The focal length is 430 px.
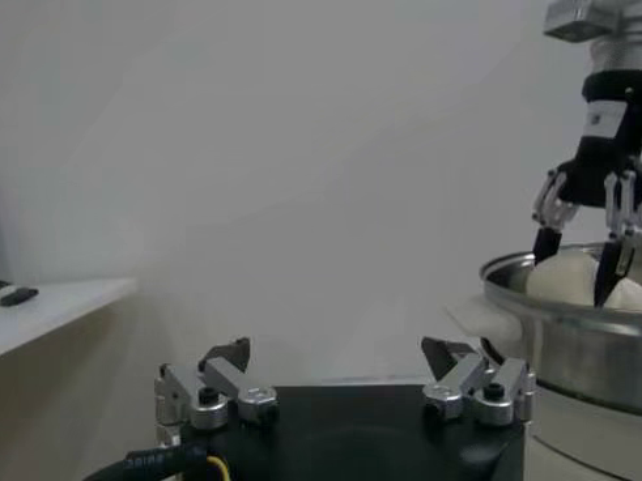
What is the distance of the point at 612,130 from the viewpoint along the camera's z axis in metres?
0.369

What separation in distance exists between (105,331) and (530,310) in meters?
0.649

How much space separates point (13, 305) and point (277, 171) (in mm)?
397

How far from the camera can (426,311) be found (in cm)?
69.5

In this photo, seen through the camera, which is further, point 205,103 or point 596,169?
point 205,103

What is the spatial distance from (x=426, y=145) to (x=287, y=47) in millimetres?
254

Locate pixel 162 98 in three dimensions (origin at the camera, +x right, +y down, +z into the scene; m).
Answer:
(-0.241, -0.215, 0.649)

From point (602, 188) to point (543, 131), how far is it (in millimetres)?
300

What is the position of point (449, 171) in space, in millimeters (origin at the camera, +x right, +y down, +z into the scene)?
(194, -104, 657)

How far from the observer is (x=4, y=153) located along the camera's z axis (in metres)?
0.665

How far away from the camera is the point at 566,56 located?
625 mm

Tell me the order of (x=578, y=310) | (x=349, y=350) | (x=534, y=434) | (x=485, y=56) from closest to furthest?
(x=578, y=310)
(x=534, y=434)
(x=485, y=56)
(x=349, y=350)

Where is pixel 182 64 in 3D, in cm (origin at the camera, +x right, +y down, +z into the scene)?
(-20.9, -26.4, 64.2)

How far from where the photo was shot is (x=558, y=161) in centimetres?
64.9

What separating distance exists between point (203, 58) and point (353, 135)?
25.3cm

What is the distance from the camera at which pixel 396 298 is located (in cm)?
69.2

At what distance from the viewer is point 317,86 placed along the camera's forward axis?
2.106 ft

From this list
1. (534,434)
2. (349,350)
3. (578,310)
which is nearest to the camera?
(578,310)

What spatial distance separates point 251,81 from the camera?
25.31 inches

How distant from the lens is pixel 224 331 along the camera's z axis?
707 millimetres

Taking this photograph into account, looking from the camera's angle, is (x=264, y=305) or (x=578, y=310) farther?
(x=264, y=305)

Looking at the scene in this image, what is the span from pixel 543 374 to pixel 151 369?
0.612 meters

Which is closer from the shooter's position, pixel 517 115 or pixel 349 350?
pixel 517 115
